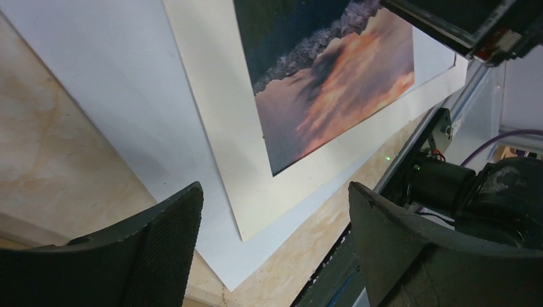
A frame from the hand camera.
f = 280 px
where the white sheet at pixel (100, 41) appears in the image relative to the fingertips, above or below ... Above.
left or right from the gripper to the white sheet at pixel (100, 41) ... Left.
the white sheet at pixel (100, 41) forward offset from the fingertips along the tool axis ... 33 millimeters.
